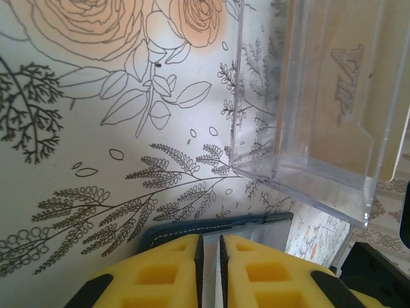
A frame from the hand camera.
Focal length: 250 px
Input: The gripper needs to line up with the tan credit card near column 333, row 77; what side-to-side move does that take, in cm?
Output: 5.4 centimetres right
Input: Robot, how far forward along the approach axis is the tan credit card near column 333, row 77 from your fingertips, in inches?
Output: about 1.8 inches
